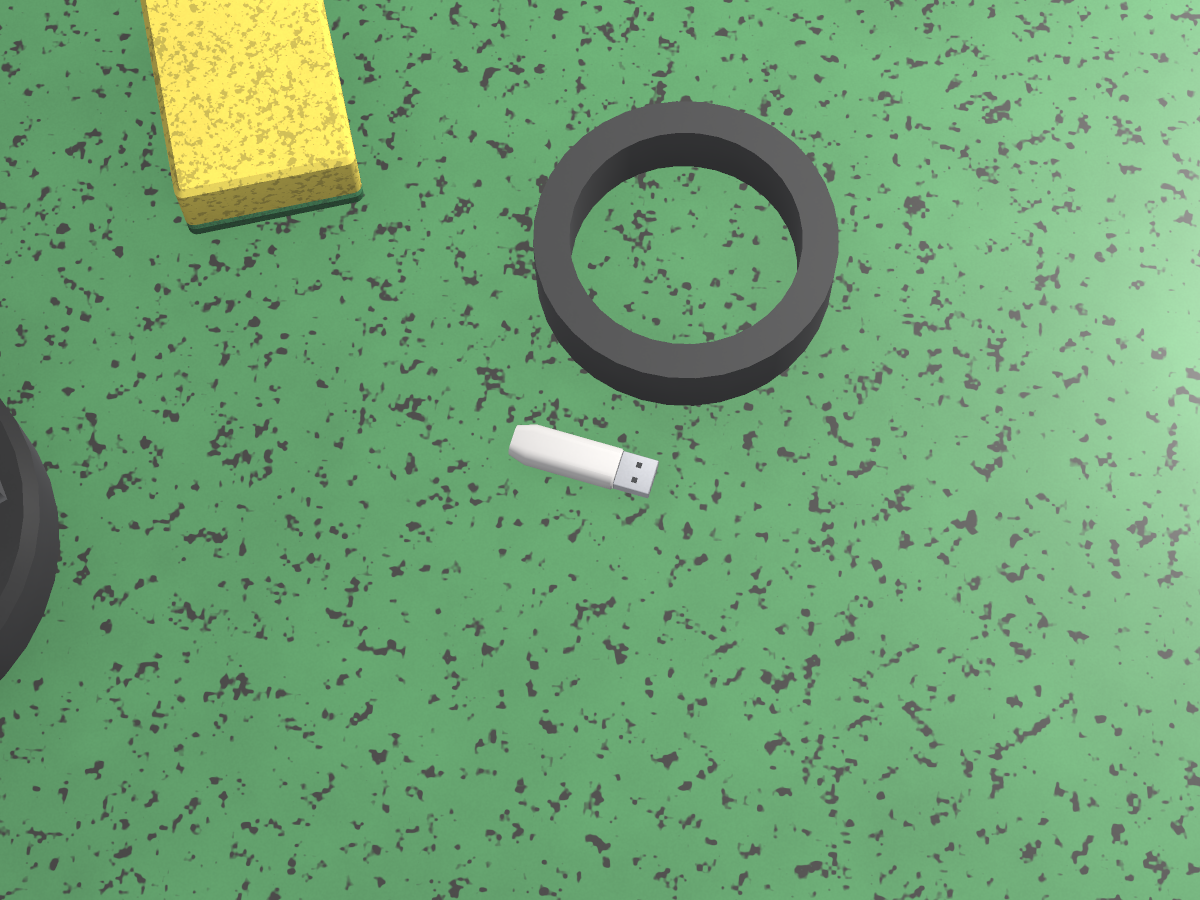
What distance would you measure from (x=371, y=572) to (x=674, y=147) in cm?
17.5

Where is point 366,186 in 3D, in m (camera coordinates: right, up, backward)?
(-0.079, 0.090, -0.792)

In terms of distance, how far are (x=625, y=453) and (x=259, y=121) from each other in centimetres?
16.3

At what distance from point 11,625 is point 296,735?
3.68 inches

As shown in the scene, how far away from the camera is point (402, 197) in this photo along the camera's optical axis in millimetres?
791

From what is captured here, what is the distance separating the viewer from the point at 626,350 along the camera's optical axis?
0.74 meters

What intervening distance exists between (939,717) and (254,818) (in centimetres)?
21.5

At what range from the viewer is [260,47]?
77.7 centimetres

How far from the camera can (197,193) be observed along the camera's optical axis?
76.0cm

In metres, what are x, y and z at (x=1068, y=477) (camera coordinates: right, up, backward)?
(0.152, -0.009, -0.754)

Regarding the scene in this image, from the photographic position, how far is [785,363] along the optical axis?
76.1 centimetres

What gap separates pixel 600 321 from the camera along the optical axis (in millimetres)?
748

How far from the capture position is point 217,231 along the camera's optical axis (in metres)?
0.79

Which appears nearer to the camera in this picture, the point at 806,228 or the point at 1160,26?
the point at 806,228

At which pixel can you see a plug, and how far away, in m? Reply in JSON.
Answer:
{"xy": [583, 459], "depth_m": 0.748}

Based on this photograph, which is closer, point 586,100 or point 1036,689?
point 1036,689

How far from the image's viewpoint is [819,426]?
0.76 m

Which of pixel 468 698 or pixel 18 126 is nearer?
pixel 468 698
